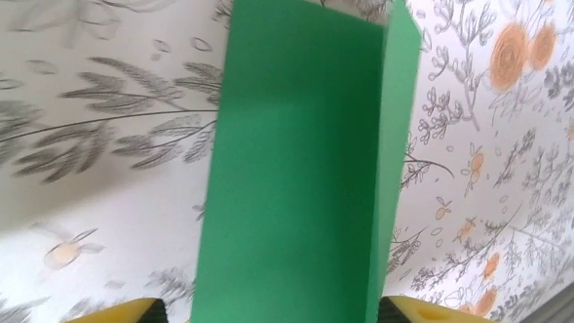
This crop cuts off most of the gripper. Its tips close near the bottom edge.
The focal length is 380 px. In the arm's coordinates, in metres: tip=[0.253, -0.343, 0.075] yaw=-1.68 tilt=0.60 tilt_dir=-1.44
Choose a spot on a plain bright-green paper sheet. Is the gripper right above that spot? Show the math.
Plain bright-green paper sheet: at (311, 139)
Going straight down, the gripper lands at: (181, 226)
Gap right in the image ≈ 0.060 m
Gap up in the image ≈ 0.026 m
Image right, in the arm's axes = (cos(yaw), sin(yaw)) = (cos(-1.68), sin(-1.68)) = (-0.109, -0.994)
Image up, in the arm's axes = (-sin(yaw), cos(yaw)) = (0.994, -0.109)
Move = gap right × image right + gap up × image up = 0.060 × (-0.109, -0.994) + 0.026 × (0.994, -0.109) = (0.019, -0.062) m
Goal = tip + move = (0.253, -0.343) + (0.019, -0.062) = (0.272, -0.405) m
Distance to move = √(0.019² + (-0.062)²) = 0.065 m
Lined up (within 0.02 m)? 0.065 ≥ 0.02, so no
